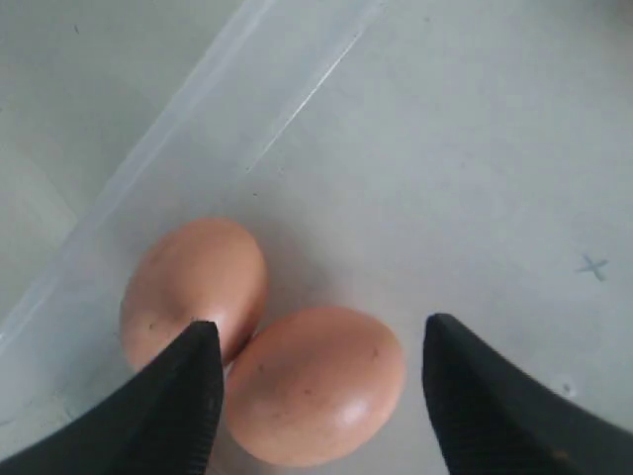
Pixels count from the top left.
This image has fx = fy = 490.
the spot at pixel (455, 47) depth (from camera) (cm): 16
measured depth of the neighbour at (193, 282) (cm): 14
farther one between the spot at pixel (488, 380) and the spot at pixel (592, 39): spot at pixel (592, 39)
